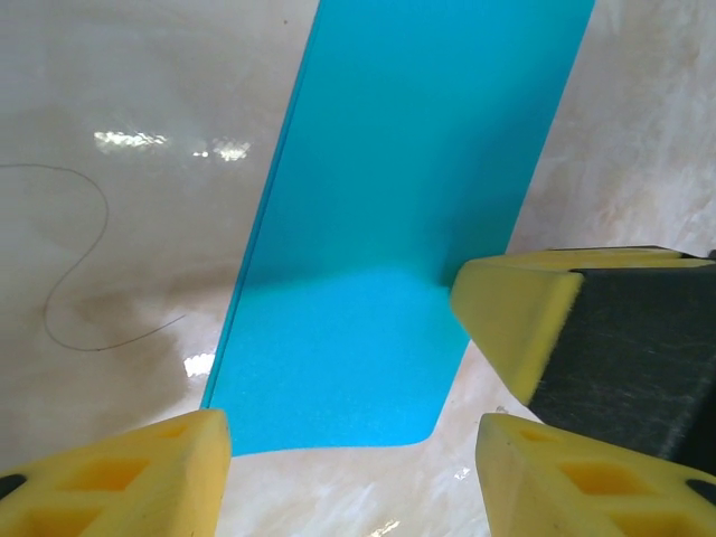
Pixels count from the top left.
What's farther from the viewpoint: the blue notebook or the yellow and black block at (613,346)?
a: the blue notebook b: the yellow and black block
a
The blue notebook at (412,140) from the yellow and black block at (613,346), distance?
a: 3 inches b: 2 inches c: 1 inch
a
